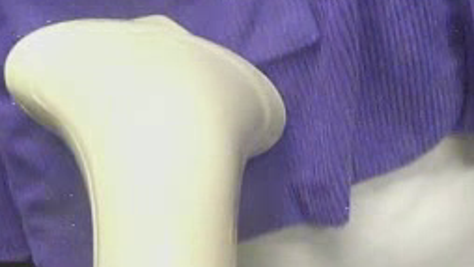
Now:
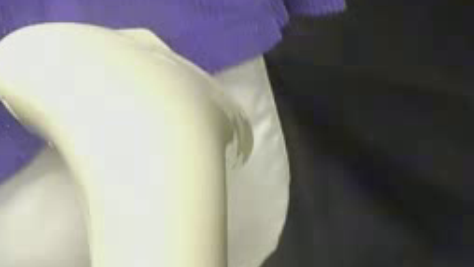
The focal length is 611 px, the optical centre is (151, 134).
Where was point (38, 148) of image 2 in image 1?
[427, 149]
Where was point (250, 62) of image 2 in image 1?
out of view
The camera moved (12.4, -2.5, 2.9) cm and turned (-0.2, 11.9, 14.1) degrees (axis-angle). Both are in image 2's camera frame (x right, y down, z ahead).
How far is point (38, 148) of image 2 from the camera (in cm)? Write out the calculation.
Same point in image 1: (427, 149)
Lens distortion: too large to triangulate
Depth ≈ 26.7 cm
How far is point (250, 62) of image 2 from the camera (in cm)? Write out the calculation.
Same point in image 1: out of view, so can't triangulate
Depth ≈ 29.5 cm
